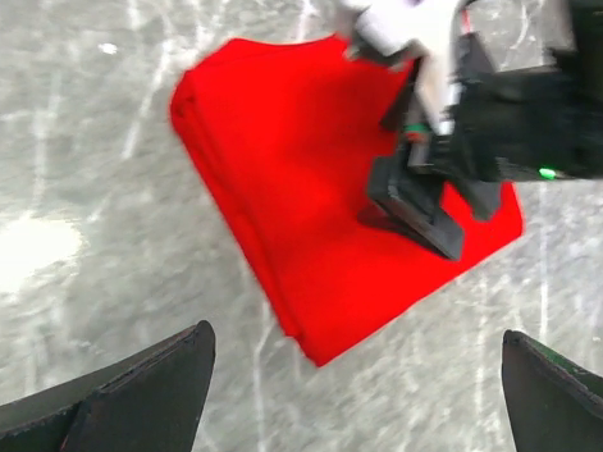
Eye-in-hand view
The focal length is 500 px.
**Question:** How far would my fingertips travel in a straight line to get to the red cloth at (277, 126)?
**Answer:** 23cm

